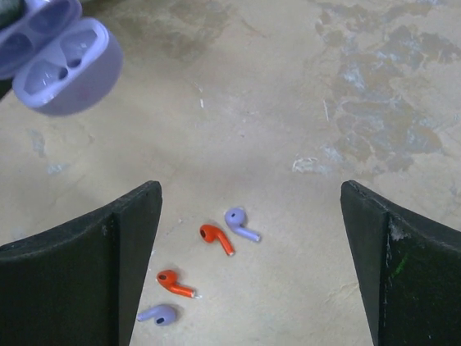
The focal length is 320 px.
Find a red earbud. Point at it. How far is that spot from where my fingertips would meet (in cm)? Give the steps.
Where the fingertips would meet: pixel (250, 187), depth ~ 15.0 cm
Red earbud: pixel (215, 235), depth ~ 25.6 cm
Forward = object depth - fingertip depth = 25.6 - 15.0 = 10.6 cm
Right of the fingertips ~ -2.9 cm
Down from the fingertips ~ 4.9 cm
Straight-line distance = sqrt(forward**2 + right**2 + down**2) = sqrt(10.6**2 + (-2.9)**2 + 4.9**2) = 12.0 cm
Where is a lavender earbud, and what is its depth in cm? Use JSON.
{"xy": [241, 224], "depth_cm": 26.0}
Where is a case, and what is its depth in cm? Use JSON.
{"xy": [57, 61], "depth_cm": 13.6}
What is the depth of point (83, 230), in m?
0.088
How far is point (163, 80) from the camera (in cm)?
32.0
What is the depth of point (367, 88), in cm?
27.5
